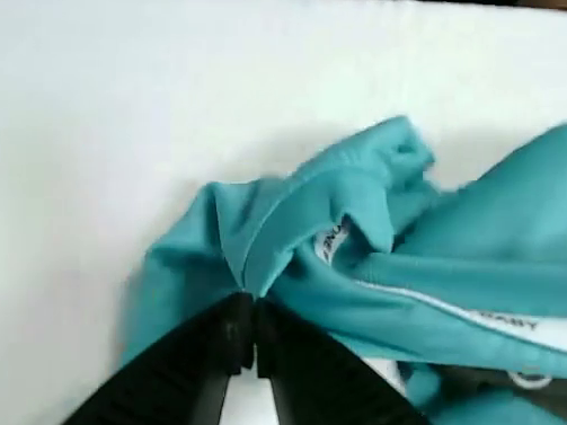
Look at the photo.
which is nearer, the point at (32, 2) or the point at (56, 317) point at (56, 317)
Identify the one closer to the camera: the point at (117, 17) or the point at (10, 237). point at (10, 237)
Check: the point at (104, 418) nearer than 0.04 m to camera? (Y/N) N
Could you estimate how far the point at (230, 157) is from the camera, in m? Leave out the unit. 0.220
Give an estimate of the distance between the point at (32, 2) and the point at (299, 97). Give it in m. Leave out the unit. 0.156
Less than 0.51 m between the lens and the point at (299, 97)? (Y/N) Y
